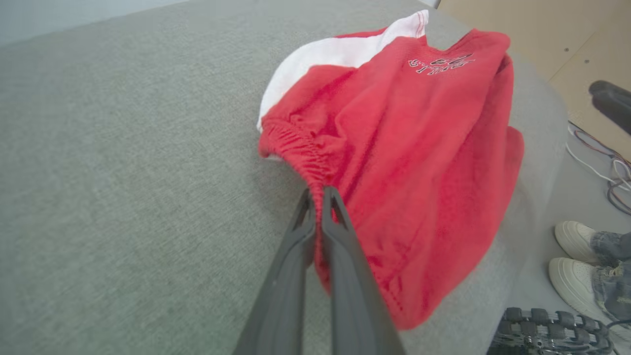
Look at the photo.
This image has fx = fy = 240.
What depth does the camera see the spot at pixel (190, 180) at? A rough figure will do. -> 0.15 m
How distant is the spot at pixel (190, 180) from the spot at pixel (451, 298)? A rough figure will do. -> 0.18 m
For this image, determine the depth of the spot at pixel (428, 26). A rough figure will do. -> 0.37 m
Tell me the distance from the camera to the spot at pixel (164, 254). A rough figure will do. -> 0.12 m
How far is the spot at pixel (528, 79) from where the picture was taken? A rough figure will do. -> 0.37 m
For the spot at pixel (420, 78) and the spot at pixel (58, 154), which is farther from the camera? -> the spot at pixel (420, 78)
